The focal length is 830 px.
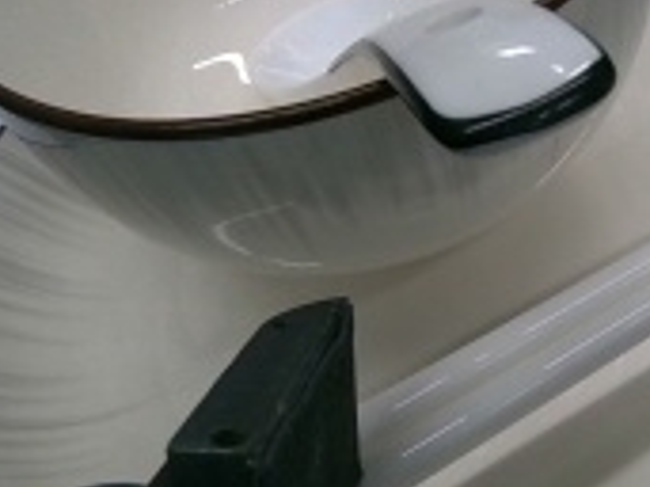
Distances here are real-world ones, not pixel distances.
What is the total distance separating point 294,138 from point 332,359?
0.099 ft

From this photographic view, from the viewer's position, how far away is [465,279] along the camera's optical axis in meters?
0.16

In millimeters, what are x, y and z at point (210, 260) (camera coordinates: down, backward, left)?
(3, -134, 17)

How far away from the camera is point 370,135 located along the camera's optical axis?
0.10m

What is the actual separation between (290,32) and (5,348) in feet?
0.27

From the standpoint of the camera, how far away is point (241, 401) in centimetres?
7.5

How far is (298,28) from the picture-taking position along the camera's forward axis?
0.594 feet

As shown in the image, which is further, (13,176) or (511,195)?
(13,176)

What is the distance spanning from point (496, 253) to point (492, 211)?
0.125 feet

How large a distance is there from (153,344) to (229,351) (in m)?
0.02

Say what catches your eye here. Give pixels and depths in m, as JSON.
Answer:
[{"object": "plate", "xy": [70, 428], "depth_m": 0.156}]

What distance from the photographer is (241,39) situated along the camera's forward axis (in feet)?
0.58

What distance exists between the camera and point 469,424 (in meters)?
0.09

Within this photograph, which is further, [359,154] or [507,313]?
[507,313]

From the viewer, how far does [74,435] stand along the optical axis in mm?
155

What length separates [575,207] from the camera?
162mm

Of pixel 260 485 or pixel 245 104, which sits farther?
pixel 245 104

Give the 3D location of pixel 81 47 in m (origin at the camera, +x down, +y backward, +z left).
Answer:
(-0.032, -0.152, 0.040)
